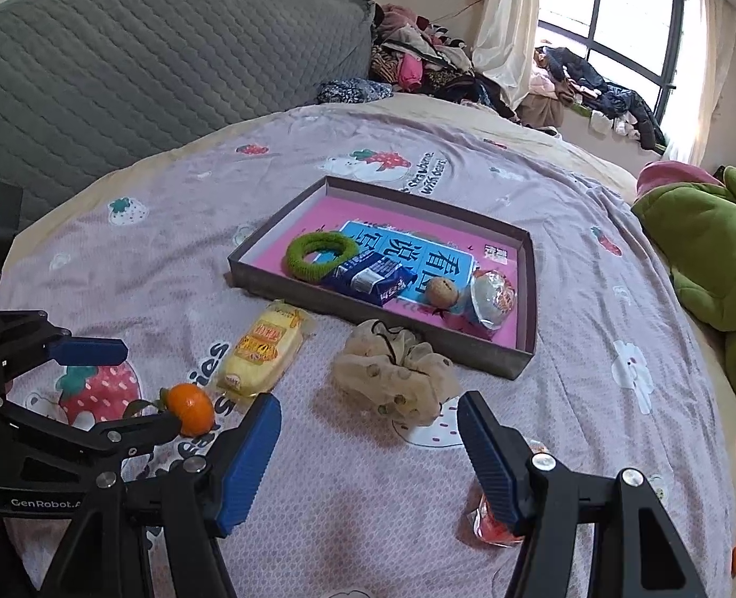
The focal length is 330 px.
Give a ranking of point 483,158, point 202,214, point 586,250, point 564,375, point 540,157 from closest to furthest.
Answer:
1. point 564,375
2. point 202,214
3. point 586,250
4. point 483,158
5. point 540,157

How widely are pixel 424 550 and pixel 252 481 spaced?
0.452 feet

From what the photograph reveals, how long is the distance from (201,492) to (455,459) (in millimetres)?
181

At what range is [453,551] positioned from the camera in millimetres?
152

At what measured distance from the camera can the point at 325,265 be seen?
1.078ft

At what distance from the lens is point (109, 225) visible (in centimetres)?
36.8

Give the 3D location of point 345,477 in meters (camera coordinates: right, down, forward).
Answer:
(-0.014, 0.113, 0.186)

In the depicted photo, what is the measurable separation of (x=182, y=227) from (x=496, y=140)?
986mm

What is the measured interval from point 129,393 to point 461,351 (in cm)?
28.6

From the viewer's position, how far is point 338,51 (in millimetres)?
1177

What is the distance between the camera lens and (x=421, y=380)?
175 millimetres

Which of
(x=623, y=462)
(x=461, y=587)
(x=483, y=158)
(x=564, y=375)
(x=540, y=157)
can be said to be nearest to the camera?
(x=461, y=587)

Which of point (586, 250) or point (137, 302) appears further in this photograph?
point (586, 250)

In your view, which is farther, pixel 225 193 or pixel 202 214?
pixel 225 193

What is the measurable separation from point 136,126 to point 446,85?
64.01 inches

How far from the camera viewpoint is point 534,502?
2.44 inches

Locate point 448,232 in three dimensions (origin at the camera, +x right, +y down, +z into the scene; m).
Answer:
(0.108, -0.090, 0.428)

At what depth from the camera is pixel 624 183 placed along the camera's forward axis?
3.043 feet

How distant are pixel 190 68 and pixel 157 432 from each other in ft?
3.035

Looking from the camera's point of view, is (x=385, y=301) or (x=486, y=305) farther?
(x=385, y=301)

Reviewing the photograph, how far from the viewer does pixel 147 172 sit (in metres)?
0.520

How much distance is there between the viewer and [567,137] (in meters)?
2.074

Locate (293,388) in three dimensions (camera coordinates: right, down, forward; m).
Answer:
(-0.056, 0.067, 0.237)
